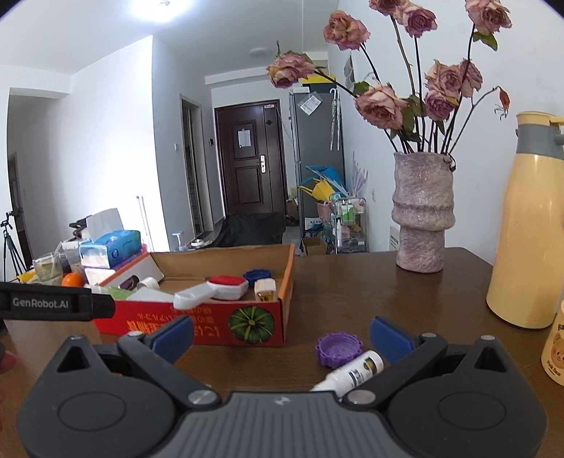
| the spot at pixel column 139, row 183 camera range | 8.6 feet |
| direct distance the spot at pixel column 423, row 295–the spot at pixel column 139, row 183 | 9.6 feet |
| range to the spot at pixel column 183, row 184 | 10.9 feet |
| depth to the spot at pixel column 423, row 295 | 1.3 feet |
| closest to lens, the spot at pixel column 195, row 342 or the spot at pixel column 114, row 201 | the spot at pixel column 195, row 342 |
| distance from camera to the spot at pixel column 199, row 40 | 8.9 feet |
